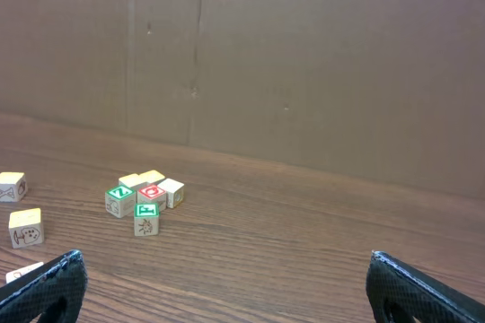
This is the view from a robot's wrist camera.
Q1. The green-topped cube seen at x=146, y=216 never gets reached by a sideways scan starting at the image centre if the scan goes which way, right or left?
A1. right

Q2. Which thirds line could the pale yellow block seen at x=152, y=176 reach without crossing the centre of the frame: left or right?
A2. left

